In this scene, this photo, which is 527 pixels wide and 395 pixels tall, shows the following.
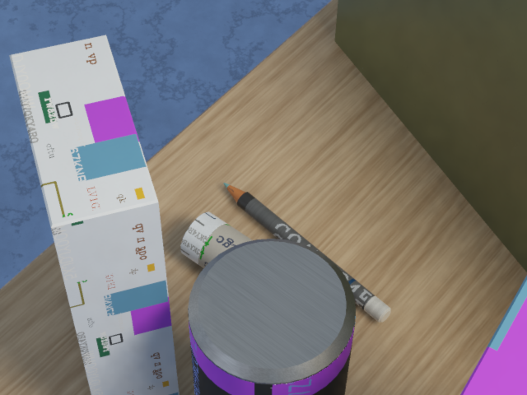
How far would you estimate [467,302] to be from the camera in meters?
0.594

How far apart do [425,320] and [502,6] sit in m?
0.164

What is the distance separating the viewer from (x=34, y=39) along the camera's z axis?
5.298 feet

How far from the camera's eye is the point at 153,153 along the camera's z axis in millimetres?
1497

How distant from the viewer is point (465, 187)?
628mm

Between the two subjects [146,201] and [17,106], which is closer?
[146,201]

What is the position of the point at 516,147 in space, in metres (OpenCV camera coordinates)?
(0.124, -0.024, 0.564)

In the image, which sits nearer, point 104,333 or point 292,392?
point 292,392

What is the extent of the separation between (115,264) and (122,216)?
30mm

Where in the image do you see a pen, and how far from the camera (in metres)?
[291,234], 0.607 metres

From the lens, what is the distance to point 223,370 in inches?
17.27

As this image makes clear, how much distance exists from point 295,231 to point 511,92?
0.136 metres

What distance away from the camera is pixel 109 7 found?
1654mm

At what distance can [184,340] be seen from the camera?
579 mm

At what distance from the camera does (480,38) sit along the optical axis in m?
0.553

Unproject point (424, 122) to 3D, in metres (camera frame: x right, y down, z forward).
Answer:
(0.089, -0.042, 0.640)

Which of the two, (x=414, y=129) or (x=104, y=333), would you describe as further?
(x=414, y=129)

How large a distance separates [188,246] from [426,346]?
0.131 meters
